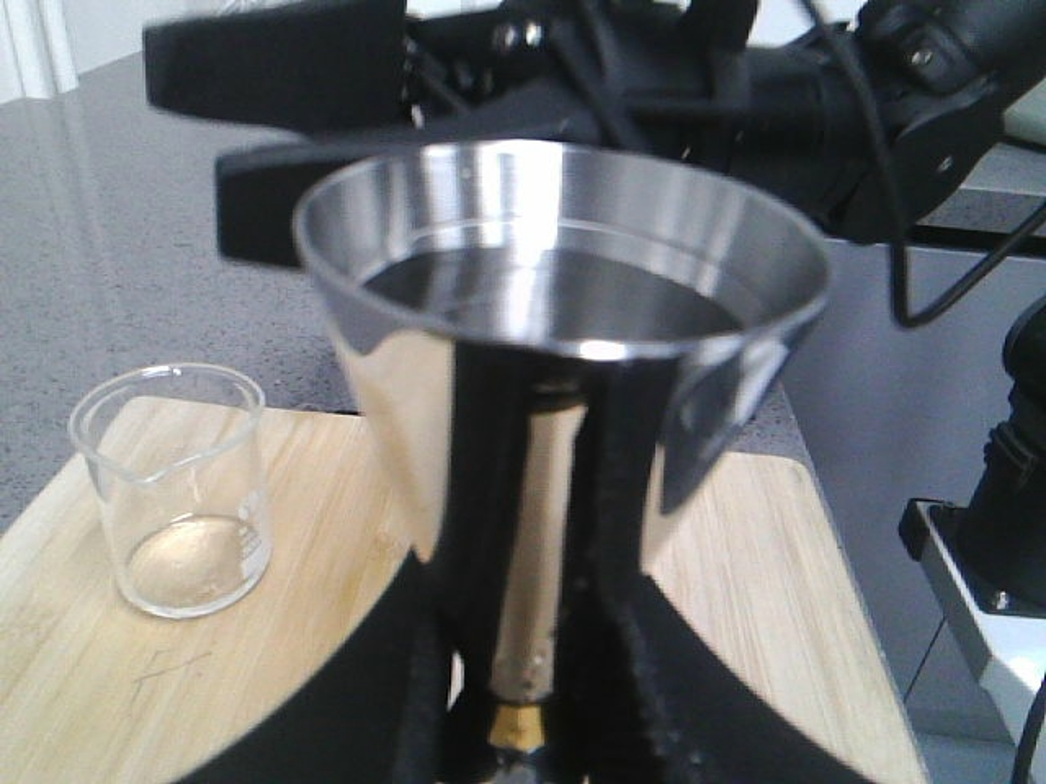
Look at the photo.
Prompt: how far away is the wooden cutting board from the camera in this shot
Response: Depth: 218 millimetres.

